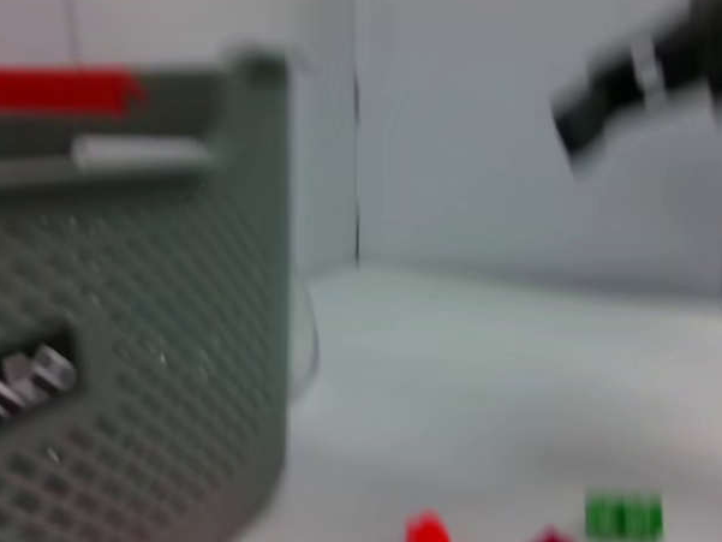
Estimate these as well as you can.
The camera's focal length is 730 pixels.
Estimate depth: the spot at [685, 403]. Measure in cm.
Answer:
It's 48.3 centimeters away.
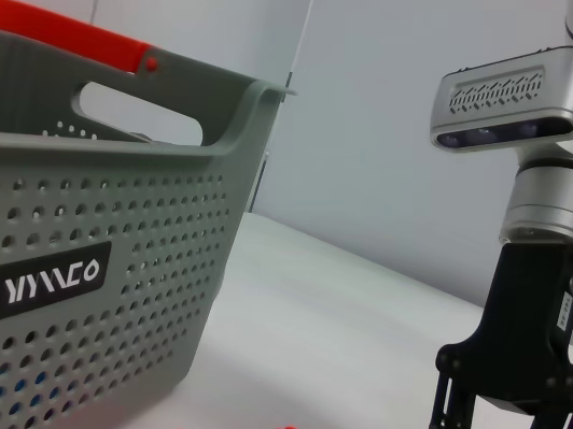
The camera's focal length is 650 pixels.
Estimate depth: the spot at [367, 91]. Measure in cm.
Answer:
It's 86.3 centimeters away.
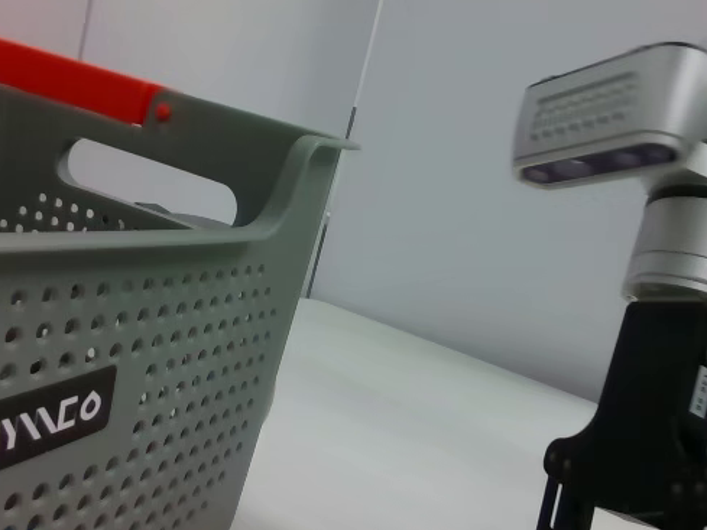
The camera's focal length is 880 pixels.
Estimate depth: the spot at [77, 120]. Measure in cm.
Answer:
It's 46.8 centimeters away.
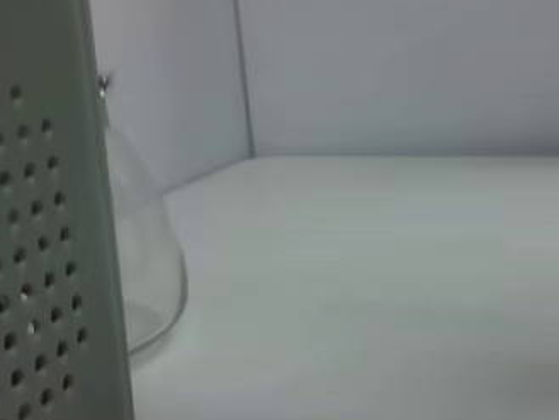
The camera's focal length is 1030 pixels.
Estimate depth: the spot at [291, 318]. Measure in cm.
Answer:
It's 47.4 centimeters away.
